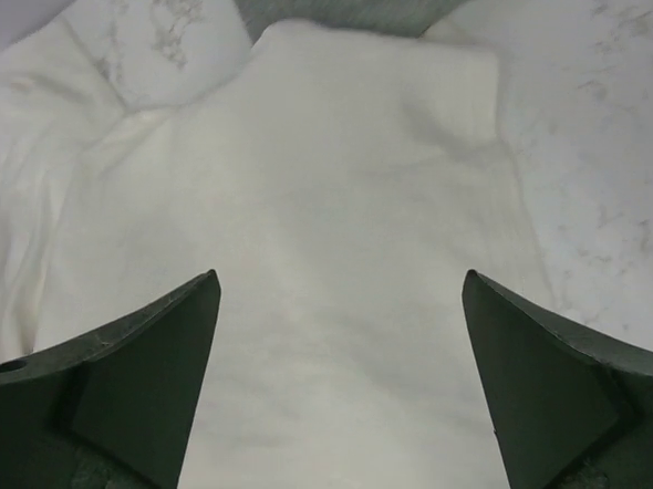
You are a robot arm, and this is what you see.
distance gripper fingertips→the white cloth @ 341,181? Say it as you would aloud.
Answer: twenty-three centimetres
